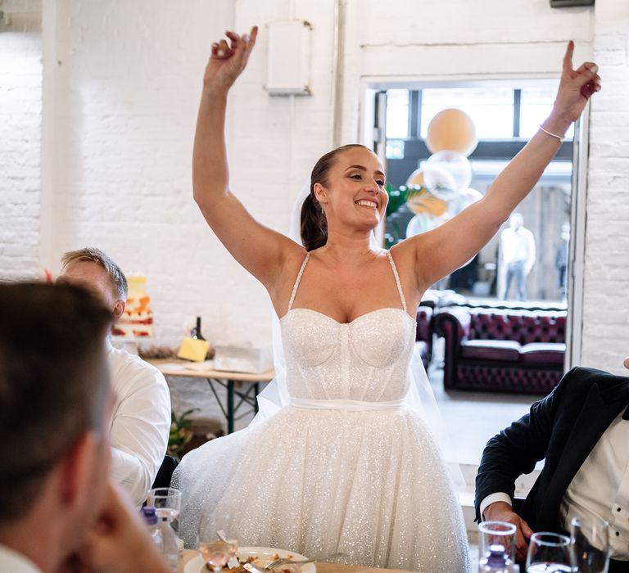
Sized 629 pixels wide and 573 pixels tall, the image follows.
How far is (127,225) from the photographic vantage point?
17.4 feet

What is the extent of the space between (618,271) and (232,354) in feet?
7.47

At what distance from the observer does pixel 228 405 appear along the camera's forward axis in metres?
4.63

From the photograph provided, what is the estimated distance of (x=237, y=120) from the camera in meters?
5.03

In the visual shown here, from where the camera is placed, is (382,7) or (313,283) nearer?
(313,283)

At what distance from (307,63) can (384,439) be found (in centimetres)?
327

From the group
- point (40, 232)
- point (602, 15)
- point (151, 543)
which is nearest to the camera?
point (151, 543)

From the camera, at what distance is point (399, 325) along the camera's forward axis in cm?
221

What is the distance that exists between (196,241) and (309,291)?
3.01m

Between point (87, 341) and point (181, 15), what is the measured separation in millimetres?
5011

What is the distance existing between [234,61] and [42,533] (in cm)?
174

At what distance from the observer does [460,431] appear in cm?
639

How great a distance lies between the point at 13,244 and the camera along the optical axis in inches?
210

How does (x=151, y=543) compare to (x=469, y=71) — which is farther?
(x=469, y=71)

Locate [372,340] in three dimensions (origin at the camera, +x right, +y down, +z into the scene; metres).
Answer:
(0.16, 0.15, 2.20)

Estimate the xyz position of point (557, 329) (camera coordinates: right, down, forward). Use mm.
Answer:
(2670, 473, 8594)

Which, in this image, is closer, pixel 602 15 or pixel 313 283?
pixel 313 283

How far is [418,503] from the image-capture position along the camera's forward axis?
207 cm

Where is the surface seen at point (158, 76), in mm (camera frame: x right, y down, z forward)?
(-1042, -1404, 5223)

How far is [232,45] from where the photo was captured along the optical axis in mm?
2111

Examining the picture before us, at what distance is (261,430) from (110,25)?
3.93 metres

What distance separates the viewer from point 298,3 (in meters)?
4.88

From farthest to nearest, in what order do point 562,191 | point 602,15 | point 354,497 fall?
point 562,191 > point 602,15 > point 354,497
